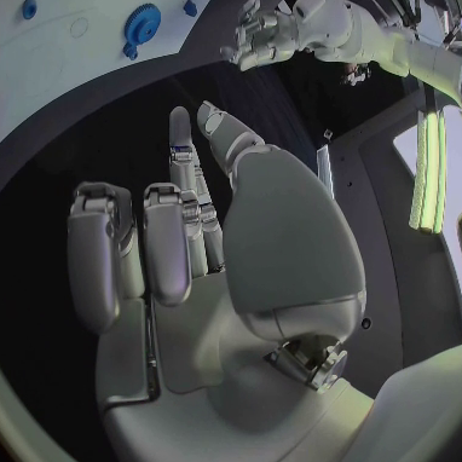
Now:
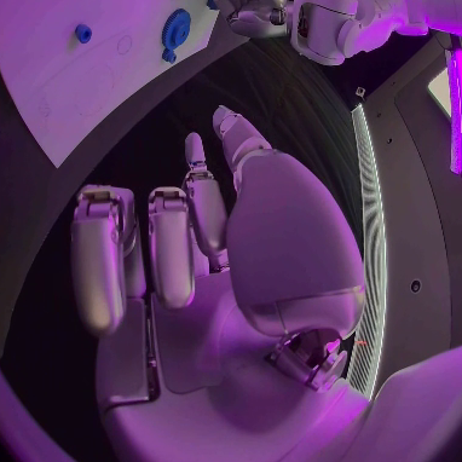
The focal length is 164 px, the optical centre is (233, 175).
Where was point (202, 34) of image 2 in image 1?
[173, 38]
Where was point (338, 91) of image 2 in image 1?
[307, 129]
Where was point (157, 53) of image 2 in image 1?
[117, 46]
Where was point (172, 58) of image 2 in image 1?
[133, 55]
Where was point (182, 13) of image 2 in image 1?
[151, 9]
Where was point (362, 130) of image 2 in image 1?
[325, 169]
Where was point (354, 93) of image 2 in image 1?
[322, 135]
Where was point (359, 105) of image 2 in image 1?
[325, 146]
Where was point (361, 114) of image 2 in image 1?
[325, 154]
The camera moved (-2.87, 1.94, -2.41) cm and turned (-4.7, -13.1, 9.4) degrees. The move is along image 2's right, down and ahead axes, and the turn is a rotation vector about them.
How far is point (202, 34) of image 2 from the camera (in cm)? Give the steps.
Same point in image 1: (173, 38)
Lens distortion: too large to triangulate
Depth ≈ 32.3 cm
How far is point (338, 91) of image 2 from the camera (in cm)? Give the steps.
Same point in image 1: (307, 129)
Lens distortion: too large to triangulate
Depth ≈ 214.2 cm
